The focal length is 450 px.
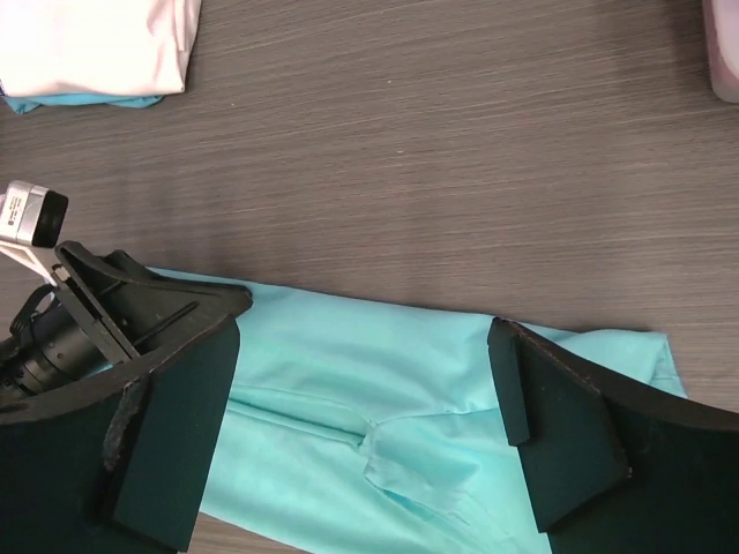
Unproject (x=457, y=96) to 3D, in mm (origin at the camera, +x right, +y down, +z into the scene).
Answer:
(72, -150, 375)

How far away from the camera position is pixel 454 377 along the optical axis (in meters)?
0.358

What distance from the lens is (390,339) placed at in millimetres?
375

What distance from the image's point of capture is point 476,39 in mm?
373

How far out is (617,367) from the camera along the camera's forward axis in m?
0.311

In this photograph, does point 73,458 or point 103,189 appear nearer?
point 73,458

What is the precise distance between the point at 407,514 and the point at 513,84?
360 mm

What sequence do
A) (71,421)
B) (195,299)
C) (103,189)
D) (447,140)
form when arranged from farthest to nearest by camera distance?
(103,189) → (447,140) → (195,299) → (71,421)

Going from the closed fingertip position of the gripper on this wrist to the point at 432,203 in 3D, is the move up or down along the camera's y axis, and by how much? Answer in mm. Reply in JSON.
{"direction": "up", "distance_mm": 78}

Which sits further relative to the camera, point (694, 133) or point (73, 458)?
point (694, 133)

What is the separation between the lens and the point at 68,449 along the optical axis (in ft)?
0.218

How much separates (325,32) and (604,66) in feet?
0.785

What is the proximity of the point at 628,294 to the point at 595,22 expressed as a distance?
213 millimetres

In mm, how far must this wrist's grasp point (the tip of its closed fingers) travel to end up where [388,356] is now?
231

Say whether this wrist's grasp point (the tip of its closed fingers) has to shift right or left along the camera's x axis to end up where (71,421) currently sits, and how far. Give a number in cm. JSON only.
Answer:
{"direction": "left", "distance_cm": 4.2}

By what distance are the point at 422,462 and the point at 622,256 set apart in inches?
8.69

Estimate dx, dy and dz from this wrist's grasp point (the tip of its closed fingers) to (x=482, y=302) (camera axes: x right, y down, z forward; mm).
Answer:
(91, 3, 212)

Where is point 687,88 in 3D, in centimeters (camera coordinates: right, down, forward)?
(23.4, -13.9, 33.0)

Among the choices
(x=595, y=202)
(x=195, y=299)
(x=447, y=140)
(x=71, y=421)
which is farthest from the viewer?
(x=447, y=140)

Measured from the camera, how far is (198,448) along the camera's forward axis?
0.116 m

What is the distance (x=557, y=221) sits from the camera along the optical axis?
35.0 cm

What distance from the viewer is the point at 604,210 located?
0.341 meters

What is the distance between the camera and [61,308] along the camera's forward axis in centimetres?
30.9

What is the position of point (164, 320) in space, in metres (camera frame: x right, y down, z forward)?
(-0.140, 0.030, 0.304)

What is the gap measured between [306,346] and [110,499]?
317 millimetres

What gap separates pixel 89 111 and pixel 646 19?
52.8cm
